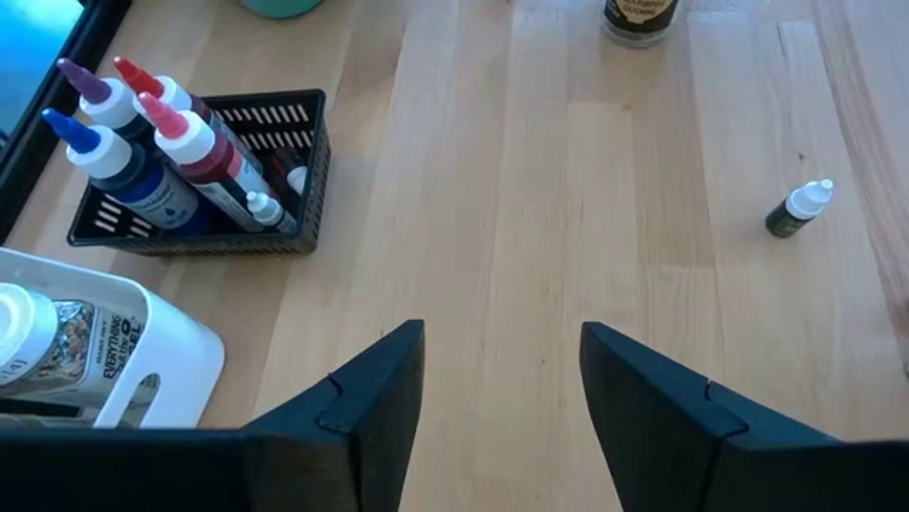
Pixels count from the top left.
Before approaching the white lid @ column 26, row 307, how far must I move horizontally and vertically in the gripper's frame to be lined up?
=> 0.196 metres left, 0.030 metres down
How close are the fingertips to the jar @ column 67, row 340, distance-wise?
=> 0.216 metres
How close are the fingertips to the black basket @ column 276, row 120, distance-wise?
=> 0.287 metres
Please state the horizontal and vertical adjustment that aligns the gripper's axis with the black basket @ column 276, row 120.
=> 0.142 metres left, 0.038 metres up
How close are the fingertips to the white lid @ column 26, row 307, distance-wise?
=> 0.214 metres
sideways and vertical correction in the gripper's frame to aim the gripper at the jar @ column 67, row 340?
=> 0.191 metres left, 0.051 metres down
